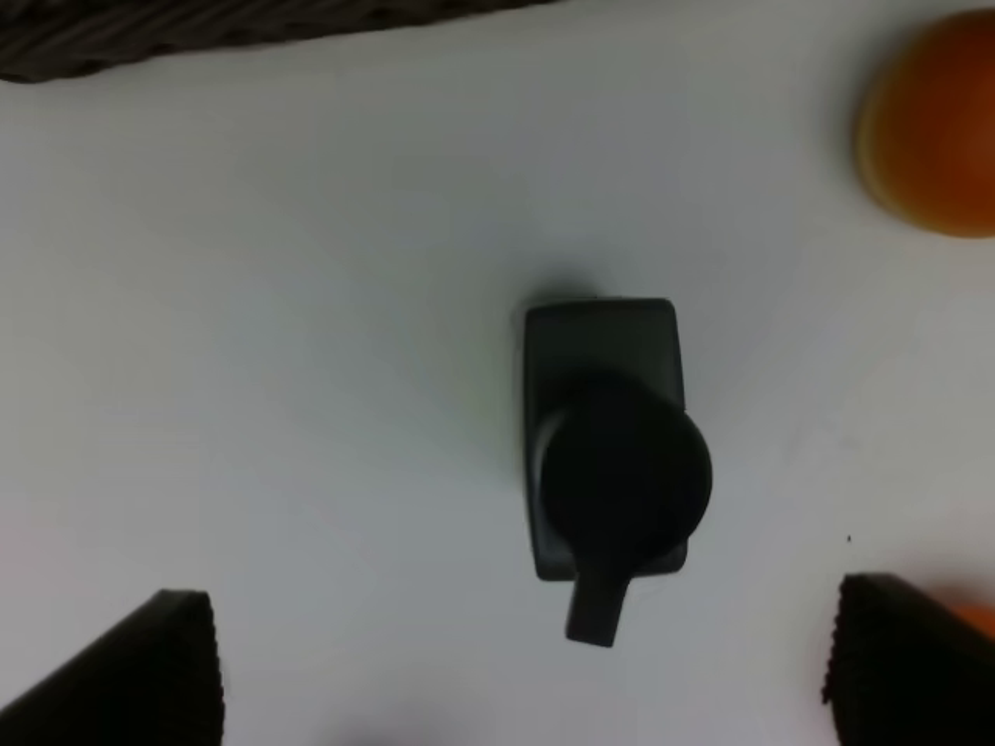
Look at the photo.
1. Forward gap along the tool axis between gripper tips and the deep dark brown basket at (53,39)?
Options: 0.168 metres | 0.313 metres
0.168 metres
2. How much do I need to move up or down, in my own frame, to center the gripper on the deep dark brown basket at (53,39)?
Options: 0.060 metres up | 0.060 metres down
0.060 metres up
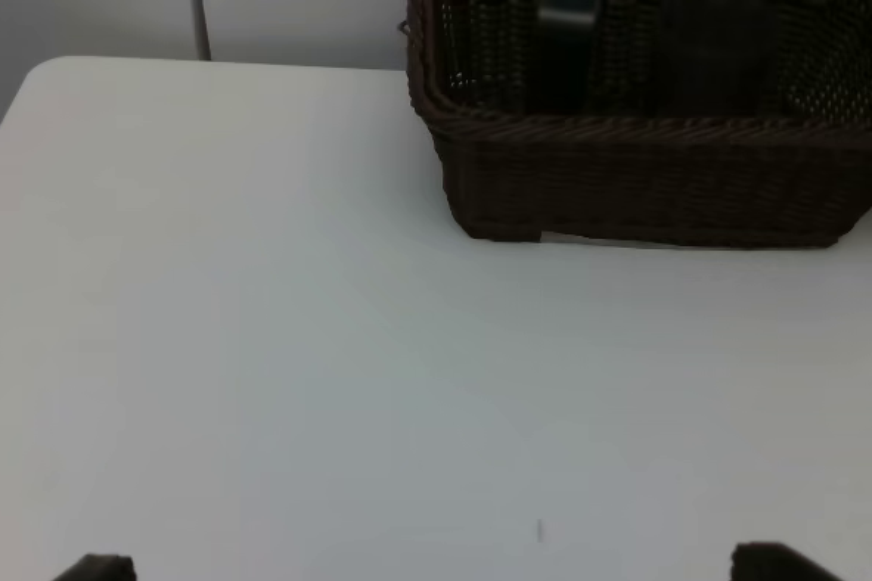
3. Forward gap along the tool axis between gripper tips and the dark basket at (778,177)?
Options: 0.378 metres | 0.806 metres | 3.677 metres | 1.722 metres
0.378 metres
